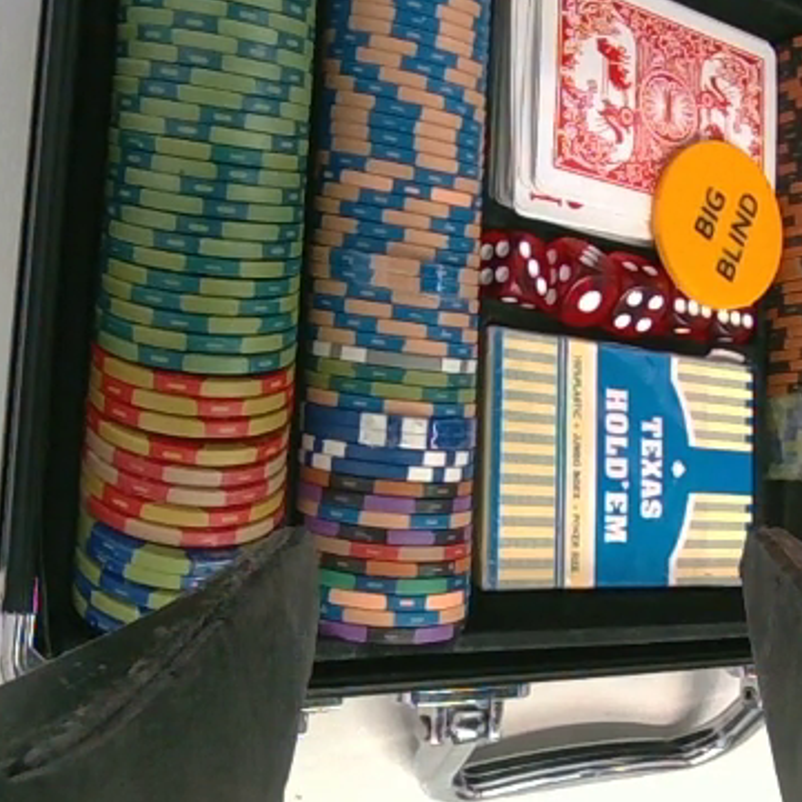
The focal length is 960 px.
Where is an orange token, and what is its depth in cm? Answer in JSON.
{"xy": [716, 223], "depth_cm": 27.5}
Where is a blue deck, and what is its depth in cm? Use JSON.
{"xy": [627, 458], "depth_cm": 25.8}
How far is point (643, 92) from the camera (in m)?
0.266
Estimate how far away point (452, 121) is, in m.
0.215
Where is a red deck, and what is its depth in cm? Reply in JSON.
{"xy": [638, 87], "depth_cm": 26.4}
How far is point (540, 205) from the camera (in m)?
0.247
